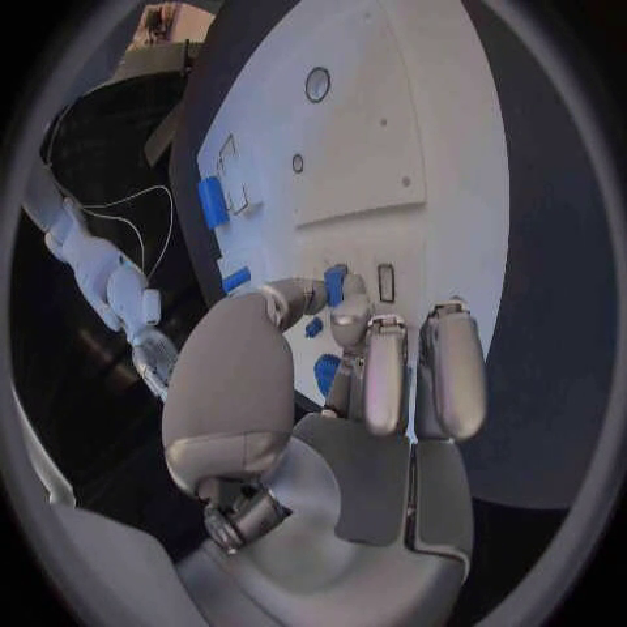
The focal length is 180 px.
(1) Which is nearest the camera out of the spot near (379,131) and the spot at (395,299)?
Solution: spot near (379,131)
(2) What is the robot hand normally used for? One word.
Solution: Grasping
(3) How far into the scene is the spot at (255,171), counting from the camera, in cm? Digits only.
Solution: 15.5
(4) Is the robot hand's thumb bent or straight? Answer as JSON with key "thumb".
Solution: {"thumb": "bent"}
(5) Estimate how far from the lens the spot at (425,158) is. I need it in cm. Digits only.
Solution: 7.5
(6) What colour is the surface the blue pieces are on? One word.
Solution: White
